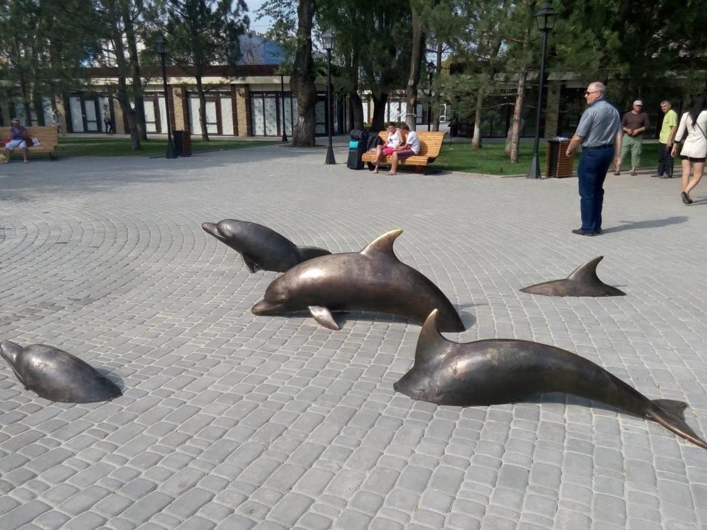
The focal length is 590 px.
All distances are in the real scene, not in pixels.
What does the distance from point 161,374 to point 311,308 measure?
140 cm

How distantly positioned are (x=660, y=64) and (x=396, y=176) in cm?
1017

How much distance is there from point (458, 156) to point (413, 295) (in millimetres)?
17326

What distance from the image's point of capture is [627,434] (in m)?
3.53

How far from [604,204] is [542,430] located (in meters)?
8.93

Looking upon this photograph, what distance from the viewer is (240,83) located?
36511 mm

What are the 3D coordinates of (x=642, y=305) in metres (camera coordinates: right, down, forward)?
(2.83, 0.40, 5.76)

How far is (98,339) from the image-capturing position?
5.06m

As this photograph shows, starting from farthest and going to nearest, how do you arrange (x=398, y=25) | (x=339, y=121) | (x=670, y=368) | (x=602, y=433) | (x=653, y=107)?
(x=339, y=121) > (x=398, y=25) > (x=653, y=107) > (x=670, y=368) > (x=602, y=433)

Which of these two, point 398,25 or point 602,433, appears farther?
point 398,25

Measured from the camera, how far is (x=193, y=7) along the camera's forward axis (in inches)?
1099

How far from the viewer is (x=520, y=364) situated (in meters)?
3.75

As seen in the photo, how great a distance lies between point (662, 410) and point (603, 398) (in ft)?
1.14

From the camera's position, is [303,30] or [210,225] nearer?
[210,225]

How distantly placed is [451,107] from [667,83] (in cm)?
701

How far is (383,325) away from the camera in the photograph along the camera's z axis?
5.32m

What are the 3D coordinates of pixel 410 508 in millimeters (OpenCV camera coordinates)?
(277, 1188, 2880)

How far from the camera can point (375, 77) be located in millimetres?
30139

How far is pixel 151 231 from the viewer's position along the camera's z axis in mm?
9247

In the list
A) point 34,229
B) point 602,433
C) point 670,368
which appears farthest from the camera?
point 34,229

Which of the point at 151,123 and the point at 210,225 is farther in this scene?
the point at 151,123

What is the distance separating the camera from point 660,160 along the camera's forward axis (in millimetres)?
15308

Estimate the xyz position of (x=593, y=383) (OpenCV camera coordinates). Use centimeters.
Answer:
(152, 75, 372)
